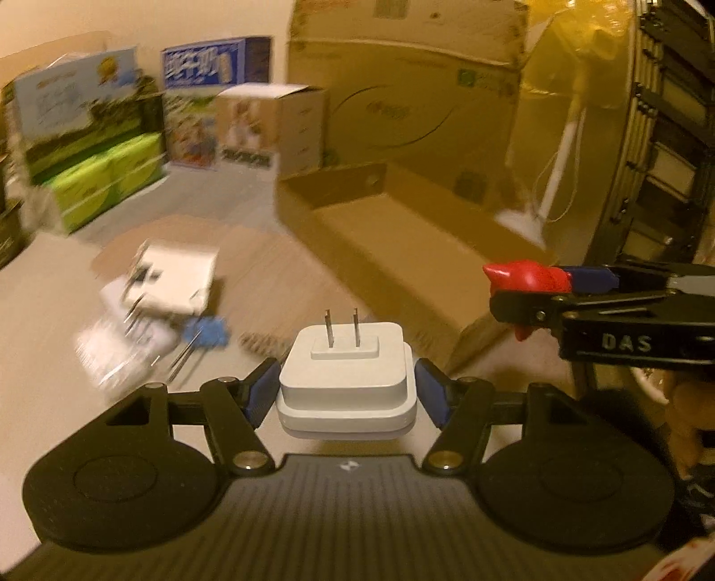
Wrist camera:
A string stretched from the white plug adapter located at [345, 376] to the spot at [104, 255] would measure 439 mm.
A string stretched from the white bag located at [103, 349] to the white flat box located at [178, 273] would measure 113 mm.
Along the camera's viewing axis, the white plug adapter located at [345, 376] is 129 mm out.
Checking the figurine located at [527, 277] against the blue binder clip located at [210, 331], the one with less depth is the figurine.
Relative to the camera, the open shallow cardboard box located at [401, 233] is deeper than the white flat box located at [178, 273] by 174 mm.
The image puts the white bag located at [103, 349] at a depth of 239 mm.
Behind the spot at [366, 397], at a greater camera distance, sits the spot at [479, 312], by 243 mm.
From the lens, the spot at [104, 255] is about 383 mm away.
